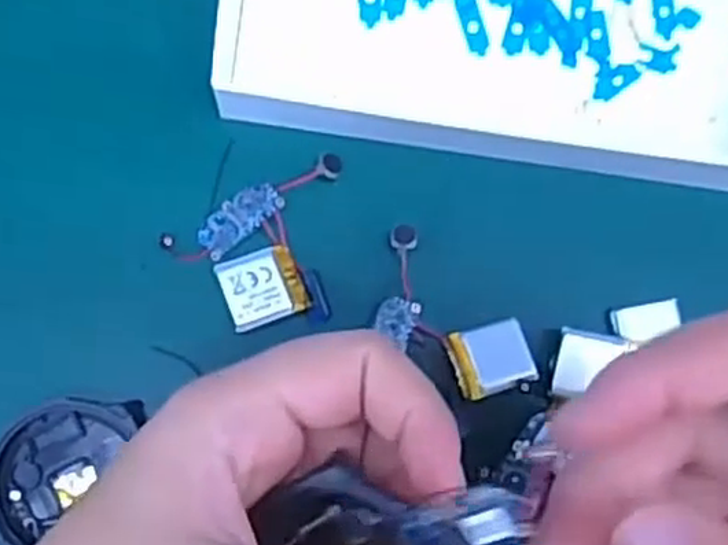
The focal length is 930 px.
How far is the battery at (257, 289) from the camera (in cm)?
27.9
